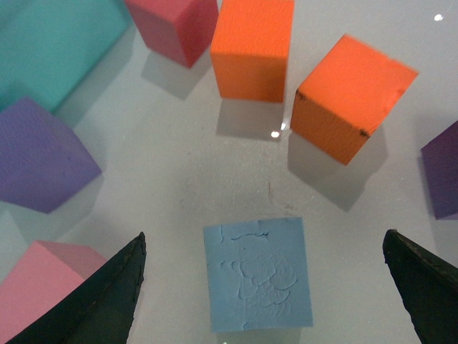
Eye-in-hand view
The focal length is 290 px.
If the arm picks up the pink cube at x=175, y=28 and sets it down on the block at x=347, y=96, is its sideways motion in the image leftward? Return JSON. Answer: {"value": "no"}
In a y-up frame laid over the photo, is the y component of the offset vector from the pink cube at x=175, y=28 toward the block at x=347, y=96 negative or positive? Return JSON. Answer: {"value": "negative"}
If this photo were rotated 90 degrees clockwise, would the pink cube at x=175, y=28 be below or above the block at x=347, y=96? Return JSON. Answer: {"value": "above"}
